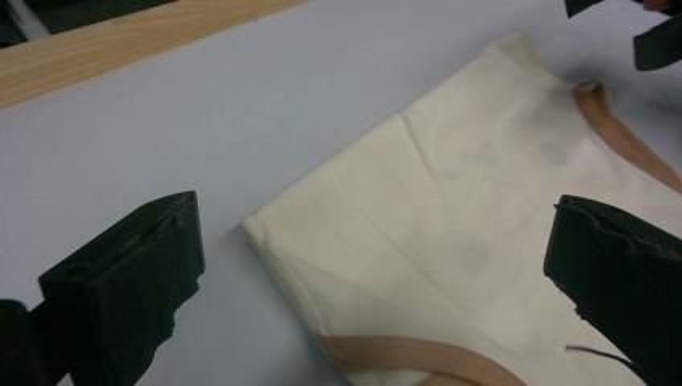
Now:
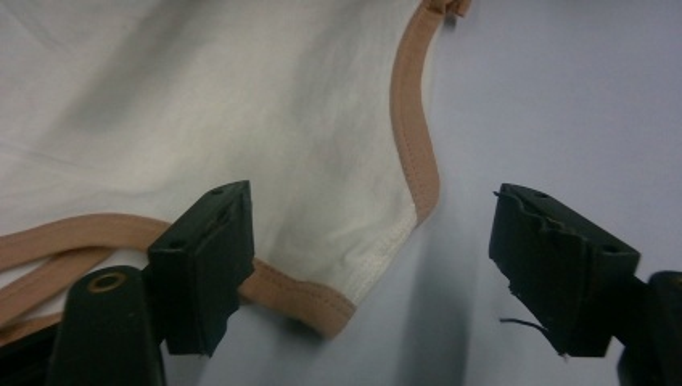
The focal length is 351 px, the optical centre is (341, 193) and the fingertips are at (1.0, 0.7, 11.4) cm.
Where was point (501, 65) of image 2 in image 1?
out of view
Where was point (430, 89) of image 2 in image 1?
out of view
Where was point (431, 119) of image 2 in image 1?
out of view
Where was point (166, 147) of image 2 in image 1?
[517, 309]
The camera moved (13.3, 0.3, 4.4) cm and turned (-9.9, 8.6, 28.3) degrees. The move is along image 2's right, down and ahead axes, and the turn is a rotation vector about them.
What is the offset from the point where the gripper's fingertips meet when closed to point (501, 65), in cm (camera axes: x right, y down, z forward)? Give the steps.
Same point in image 1: out of view, so can't triangulate
Depth by eye ≈ 16.2 cm
Right of the camera = (x - centre x) × depth / focal length = (501 - 341) × 16.2 / 351 = 7.4 cm
Down from the camera = (y - centre y) × depth / focal length = (65 - 193) × 16.2 / 351 = -5.9 cm
Offset = (right, down, depth) - fingertips = (7.4, -5.9, 16.2) - (1.0, 0.7, 11.4) = (6.4, -6.6, 4.8) cm
If I closed now, would that point be between the fingertips? no
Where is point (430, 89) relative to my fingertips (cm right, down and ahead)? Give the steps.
Same point in image 1: out of view, so can't triangulate
Depth by eye ≈ 15.4 cm
Right of the camera = (x - centre x) × depth / focal length = (430 - 341) × 15.4 / 351 = 3.9 cm
Down from the camera = (y - centre y) × depth / focal length = (89 - 193) × 15.4 / 351 = -4.6 cm
Offset = (right, down, depth) - fingertips = (3.9, -4.6, 15.4) - (1.0, 0.7, 11.4) = (2.9, -5.3, 4.0) cm
If I closed now, would that point be between the fingertips? no
